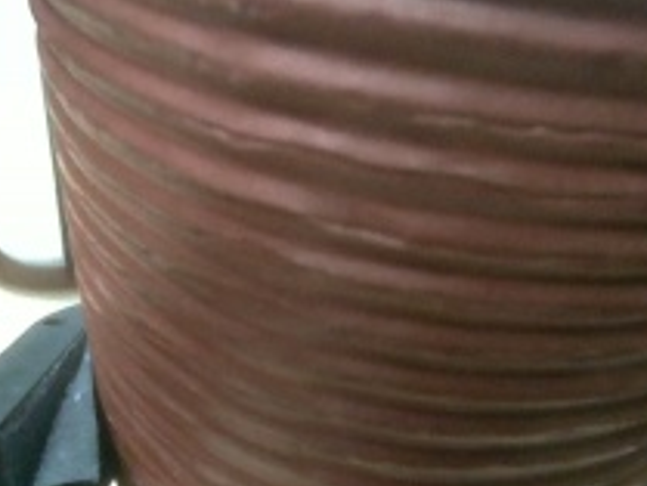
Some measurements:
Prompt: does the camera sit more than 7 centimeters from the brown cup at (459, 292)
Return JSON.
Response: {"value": false}

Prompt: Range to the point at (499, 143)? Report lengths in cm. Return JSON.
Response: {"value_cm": 4.1}

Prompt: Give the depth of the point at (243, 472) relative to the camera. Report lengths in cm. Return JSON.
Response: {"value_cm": 5.8}

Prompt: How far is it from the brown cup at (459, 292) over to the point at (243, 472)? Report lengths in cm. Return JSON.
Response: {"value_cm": 2.7}

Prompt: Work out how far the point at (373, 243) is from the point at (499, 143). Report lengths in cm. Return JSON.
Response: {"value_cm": 1.0}

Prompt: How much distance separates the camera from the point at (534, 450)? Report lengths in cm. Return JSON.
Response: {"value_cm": 5.5}

